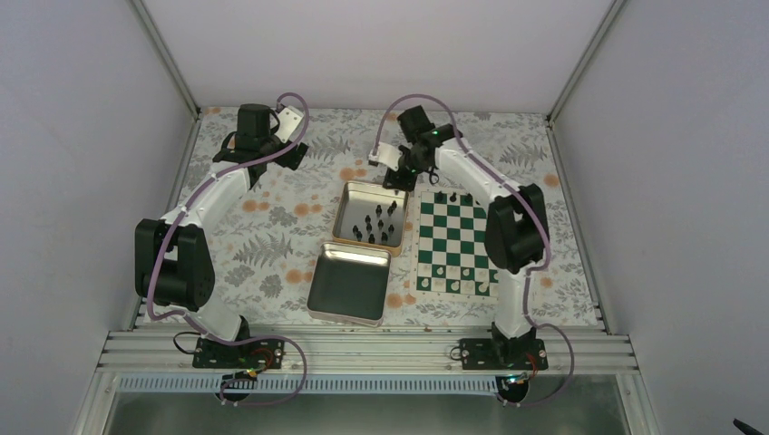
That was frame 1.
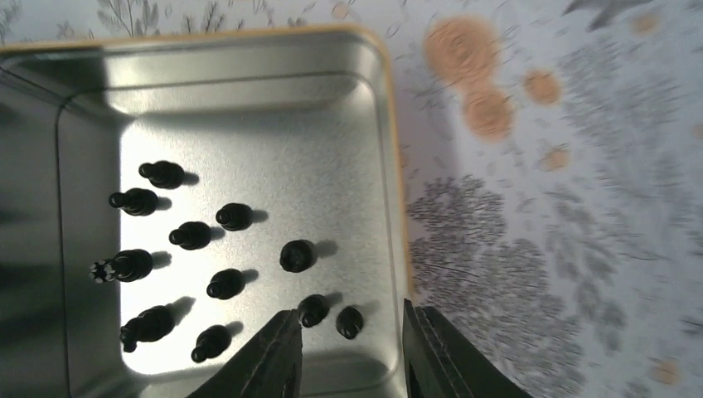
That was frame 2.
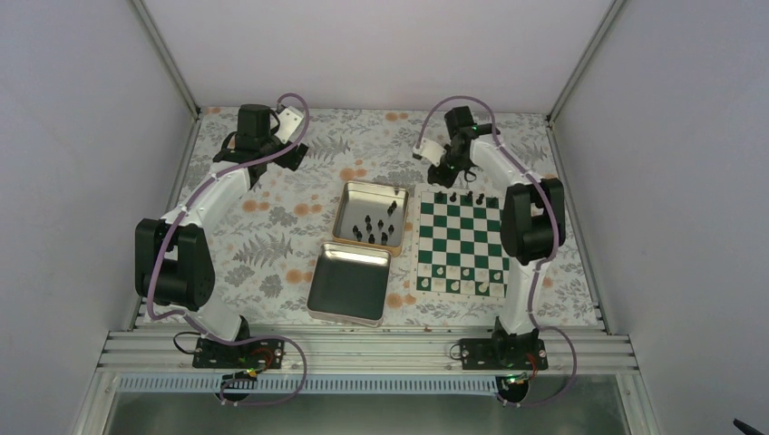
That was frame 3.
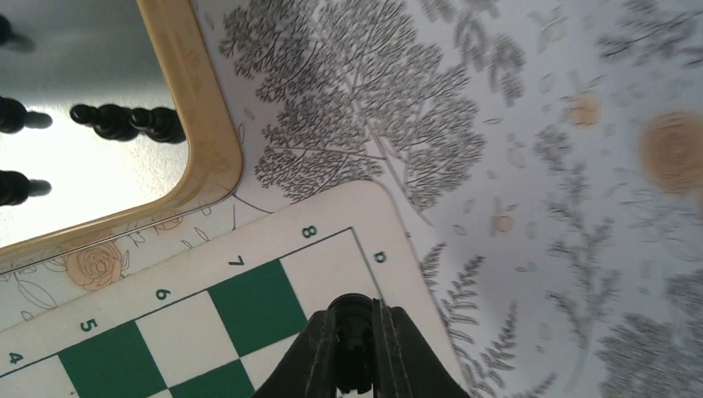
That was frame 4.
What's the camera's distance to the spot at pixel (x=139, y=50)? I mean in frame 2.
6.2 inches
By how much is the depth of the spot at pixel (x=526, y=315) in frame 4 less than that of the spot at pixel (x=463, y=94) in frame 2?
1.7 inches
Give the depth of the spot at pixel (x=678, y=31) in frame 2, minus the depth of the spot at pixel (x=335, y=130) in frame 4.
2.4 inches
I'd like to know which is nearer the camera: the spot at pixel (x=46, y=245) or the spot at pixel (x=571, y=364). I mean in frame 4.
the spot at pixel (x=46, y=245)
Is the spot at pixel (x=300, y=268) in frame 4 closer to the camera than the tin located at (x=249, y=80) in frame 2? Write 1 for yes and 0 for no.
1
